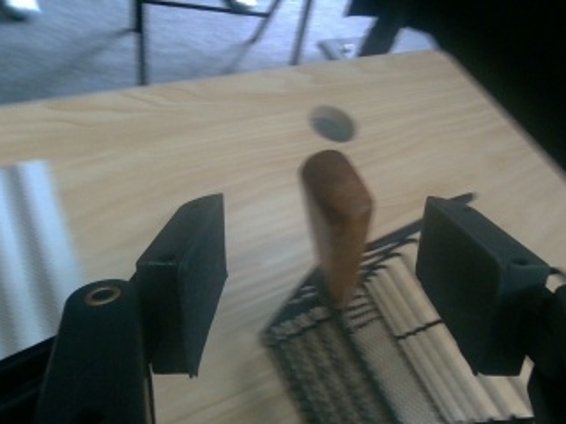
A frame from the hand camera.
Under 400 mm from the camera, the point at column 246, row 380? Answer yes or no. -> yes
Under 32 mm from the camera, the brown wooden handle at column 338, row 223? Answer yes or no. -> no
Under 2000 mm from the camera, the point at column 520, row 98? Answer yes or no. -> yes
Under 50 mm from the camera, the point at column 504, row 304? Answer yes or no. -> no
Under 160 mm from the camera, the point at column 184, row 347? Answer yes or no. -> yes
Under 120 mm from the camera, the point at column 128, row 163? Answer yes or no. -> no
